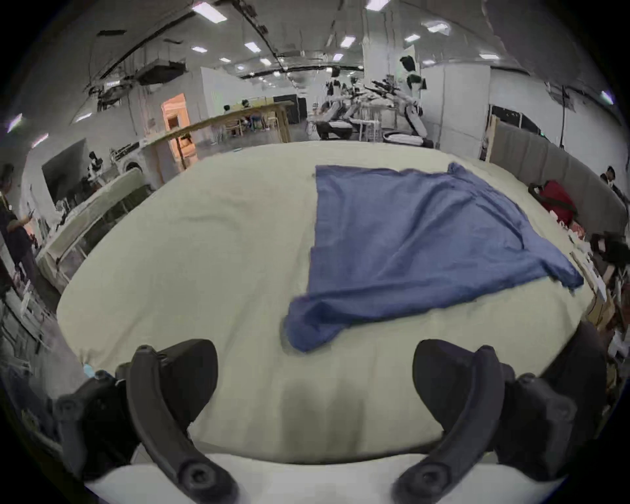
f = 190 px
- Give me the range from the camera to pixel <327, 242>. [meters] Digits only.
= 0.261
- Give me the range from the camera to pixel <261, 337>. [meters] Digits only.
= 0.168
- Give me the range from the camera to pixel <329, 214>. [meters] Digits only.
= 0.316
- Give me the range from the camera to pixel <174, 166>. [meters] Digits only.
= 1.915
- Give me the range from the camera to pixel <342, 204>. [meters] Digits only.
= 0.341
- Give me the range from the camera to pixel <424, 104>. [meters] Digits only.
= 2.506
